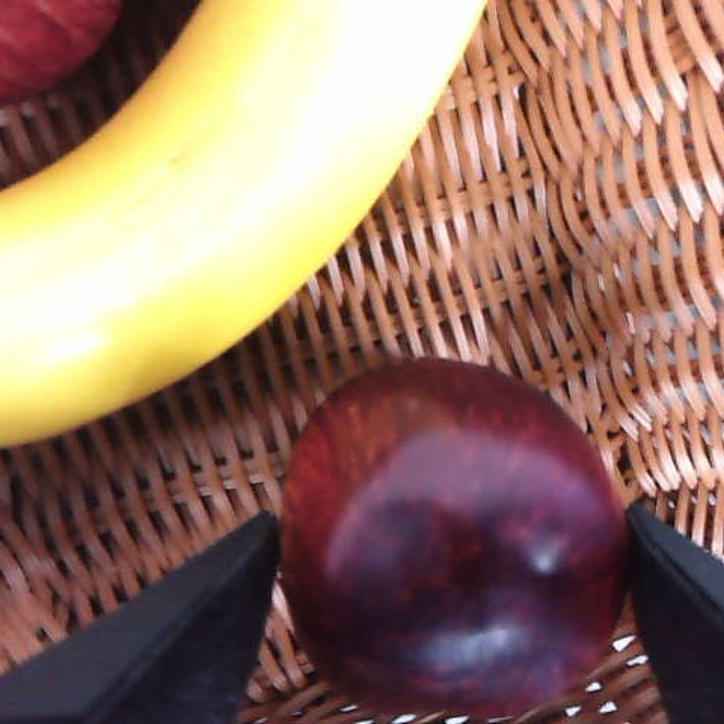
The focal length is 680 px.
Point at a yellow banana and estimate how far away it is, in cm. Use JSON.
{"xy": [113, 270], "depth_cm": 10.5}
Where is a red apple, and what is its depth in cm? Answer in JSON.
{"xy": [456, 543], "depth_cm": 9.7}
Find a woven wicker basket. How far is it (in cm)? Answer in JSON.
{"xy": [619, 219], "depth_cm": 14.7}
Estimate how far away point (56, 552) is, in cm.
14.3
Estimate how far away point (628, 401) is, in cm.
16.2
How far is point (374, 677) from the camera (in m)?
0.10
